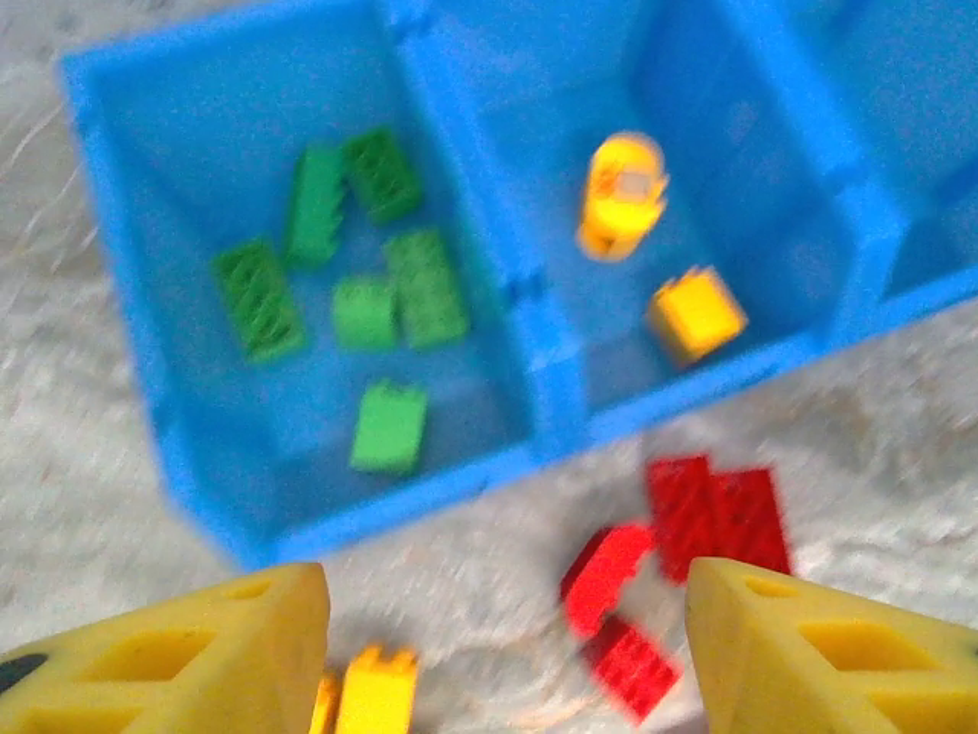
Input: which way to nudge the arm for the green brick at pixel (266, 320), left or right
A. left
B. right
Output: A
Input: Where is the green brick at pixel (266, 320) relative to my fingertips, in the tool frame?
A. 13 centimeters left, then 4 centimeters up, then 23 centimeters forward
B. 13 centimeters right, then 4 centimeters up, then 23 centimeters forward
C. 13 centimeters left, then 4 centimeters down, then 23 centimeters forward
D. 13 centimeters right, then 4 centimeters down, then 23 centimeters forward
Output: C
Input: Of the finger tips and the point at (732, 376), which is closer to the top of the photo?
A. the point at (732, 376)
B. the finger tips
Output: A
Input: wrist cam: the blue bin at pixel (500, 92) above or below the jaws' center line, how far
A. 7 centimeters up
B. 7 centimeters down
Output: A
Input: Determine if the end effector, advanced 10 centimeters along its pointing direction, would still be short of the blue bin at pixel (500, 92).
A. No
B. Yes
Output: B
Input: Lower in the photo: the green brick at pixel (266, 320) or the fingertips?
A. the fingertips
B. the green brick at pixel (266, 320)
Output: A
